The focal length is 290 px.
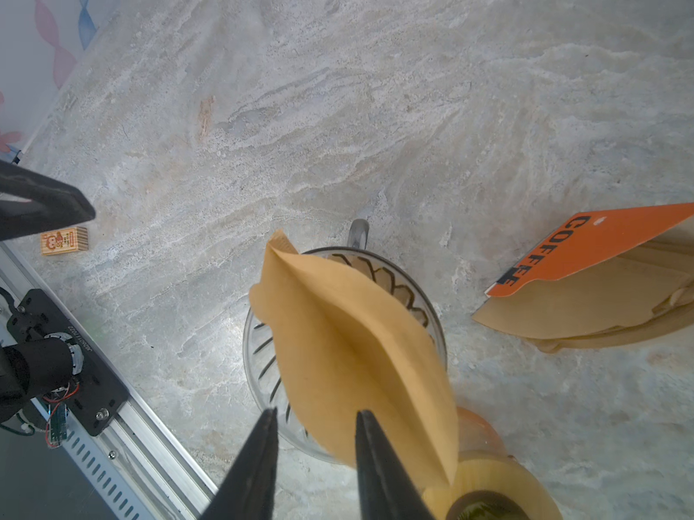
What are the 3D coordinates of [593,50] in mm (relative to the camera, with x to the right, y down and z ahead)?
(243, -195, 320)

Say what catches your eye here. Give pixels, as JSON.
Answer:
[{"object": "orange filter pack", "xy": [598, 270]}, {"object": "tan paper coffee filter", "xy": [351, 342]}]

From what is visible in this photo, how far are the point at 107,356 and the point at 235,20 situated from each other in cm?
43.8

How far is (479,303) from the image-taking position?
321 millimetres

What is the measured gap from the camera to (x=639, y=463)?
12.07 inches

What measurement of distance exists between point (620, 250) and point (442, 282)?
0.139 metres

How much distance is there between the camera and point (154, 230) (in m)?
0.352

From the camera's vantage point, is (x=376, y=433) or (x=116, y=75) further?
(x=116, y=75)

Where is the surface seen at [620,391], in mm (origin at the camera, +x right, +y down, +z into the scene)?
(259, 118, 309)

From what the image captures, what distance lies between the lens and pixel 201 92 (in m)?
0.353

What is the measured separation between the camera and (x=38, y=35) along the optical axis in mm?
363

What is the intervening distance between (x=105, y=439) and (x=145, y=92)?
0.430 m

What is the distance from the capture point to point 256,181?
1.127 ft

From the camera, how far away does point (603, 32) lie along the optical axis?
1.048 ft

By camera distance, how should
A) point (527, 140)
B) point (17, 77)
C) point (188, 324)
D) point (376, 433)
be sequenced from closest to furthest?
1. point (376, 433)
2. point (527, 140)
3. point (188, 324)
4. point (17, 77)

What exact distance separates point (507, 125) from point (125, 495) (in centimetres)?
61.0

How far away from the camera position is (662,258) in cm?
22.6

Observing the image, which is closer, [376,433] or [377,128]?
[376,433]
